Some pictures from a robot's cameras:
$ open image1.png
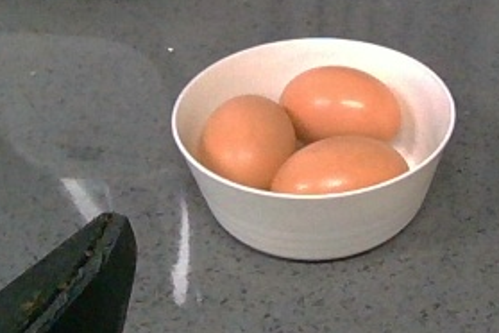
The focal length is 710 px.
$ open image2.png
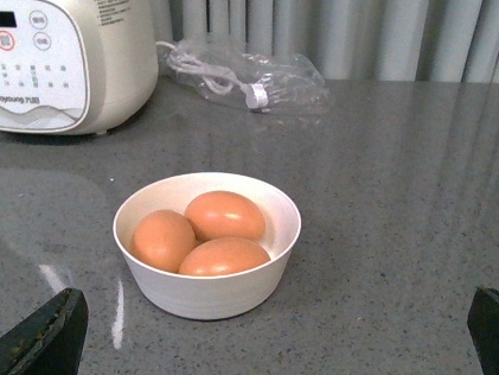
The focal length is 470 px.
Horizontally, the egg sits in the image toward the left.
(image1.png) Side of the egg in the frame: right.
